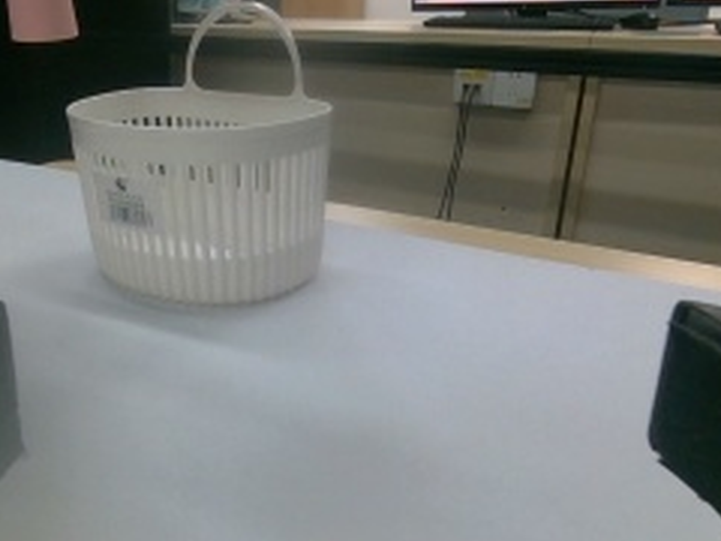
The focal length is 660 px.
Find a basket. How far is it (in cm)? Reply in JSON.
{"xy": [202, 199], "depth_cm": 33.3}
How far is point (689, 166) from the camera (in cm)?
131.7
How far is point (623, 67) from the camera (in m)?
1.01
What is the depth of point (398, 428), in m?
0.26
